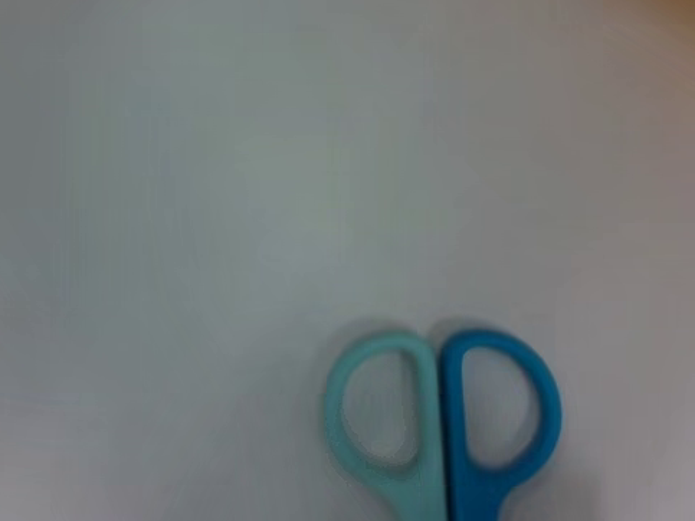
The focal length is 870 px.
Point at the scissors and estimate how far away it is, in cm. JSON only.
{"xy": [443, 491], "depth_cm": 19.4}
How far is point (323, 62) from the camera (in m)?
0.218
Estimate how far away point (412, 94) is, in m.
0.216
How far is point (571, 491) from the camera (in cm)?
19.7
